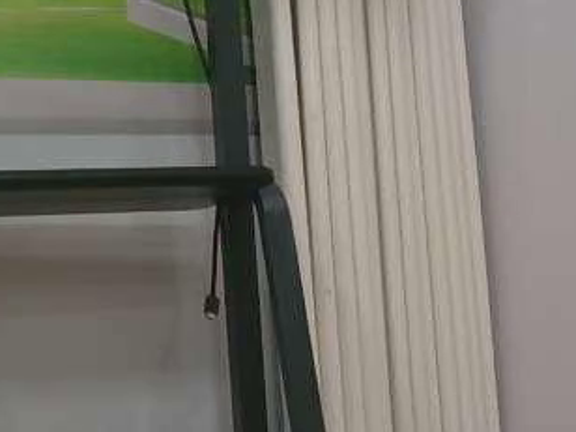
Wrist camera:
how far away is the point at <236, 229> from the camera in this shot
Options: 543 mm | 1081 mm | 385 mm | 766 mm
1081 mm
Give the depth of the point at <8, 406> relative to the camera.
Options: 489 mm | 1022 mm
1022 mm
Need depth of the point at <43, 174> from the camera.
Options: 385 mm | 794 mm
794 mm
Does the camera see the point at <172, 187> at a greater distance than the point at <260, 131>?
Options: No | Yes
No
